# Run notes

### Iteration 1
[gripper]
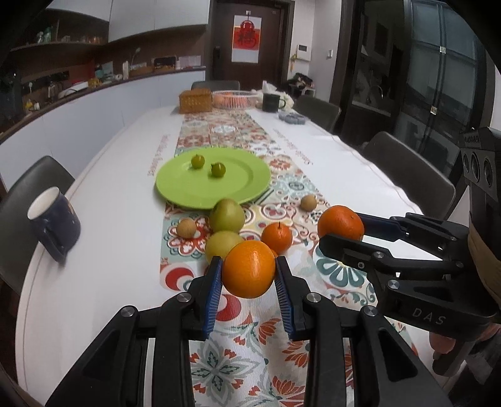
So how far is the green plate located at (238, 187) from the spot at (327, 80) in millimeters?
2030 millimetres.
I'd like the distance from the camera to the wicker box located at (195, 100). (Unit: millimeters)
771 millimetres.

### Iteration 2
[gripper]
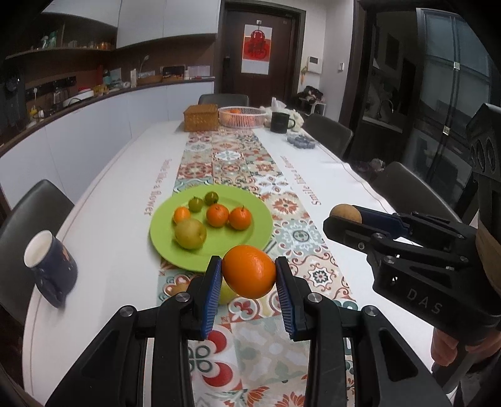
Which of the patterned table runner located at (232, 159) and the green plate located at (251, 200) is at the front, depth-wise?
The green plate.
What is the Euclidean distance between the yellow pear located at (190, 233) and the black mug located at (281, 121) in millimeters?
755 millimetres.
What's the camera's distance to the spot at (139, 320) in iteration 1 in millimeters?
63 millimetres.
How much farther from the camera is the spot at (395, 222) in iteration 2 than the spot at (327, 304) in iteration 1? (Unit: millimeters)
46 millimetres.
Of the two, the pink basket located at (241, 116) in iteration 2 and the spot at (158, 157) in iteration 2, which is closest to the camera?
The spot at (158, 157) in iteration 2.
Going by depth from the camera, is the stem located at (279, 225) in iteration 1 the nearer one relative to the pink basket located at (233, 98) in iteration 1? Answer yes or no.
Yes.
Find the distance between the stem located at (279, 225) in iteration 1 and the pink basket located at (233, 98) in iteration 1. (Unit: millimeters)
828 millimetres.
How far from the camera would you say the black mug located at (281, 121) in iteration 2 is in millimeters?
826 millimetres.
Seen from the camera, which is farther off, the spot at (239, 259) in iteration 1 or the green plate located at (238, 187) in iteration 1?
The green plate located at (238, 187) in iteration 1.
